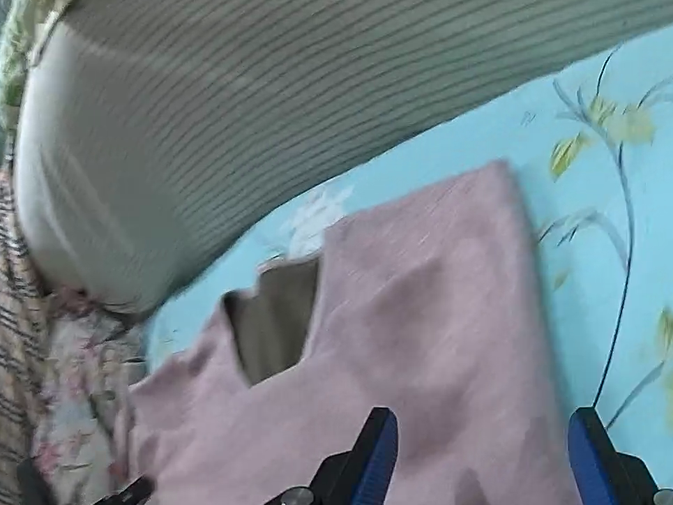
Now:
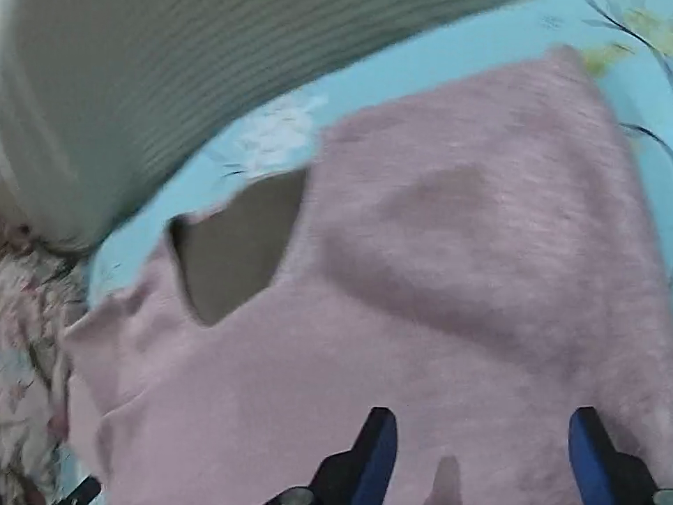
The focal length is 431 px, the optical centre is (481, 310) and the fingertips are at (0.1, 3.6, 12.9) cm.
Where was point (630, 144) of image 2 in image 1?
[578, 234]
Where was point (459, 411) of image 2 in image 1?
[453, 453]
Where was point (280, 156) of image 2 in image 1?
[316, 242]
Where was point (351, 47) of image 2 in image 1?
[368, 144]
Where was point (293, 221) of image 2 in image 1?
[313, 302]
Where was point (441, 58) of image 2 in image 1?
[444, 155]
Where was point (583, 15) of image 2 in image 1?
[552, 108]
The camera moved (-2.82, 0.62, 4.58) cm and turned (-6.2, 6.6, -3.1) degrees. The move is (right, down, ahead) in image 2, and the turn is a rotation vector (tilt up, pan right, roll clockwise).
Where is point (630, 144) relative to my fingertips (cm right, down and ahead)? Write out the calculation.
Match in image 1: (578, 234)
Lens distortion: too large to triangulate
Depth by eye: about 13.9 cm
Right of the camera: about 5.3 cm
Down from the camera: about -5.9 cm
From the fingertips = (right, down, depth) - fingertips = (5.3, -5.9, 13.9) - (0.1, 3.6, 12.9) = (5.2, -9.5, 1.0) cm
Would the fingertips close on that exact spot? no
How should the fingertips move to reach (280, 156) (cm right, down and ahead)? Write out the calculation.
Match in image 1: (316, 242)
Lens distortion: too large to triangulate
Depth by eye: about 24.0 cm
Right of the camera: about -12.8 cm
Down from the camera: about -9.8 cm
From the fingertips = (right, down, depth) - fingertips = (-12.8, -9.8, 24.0) - (0.1, 3.6, 12.9) = (-12.9, -13.4, 11.1) cm
Would the fingertips close on that exact spot? no
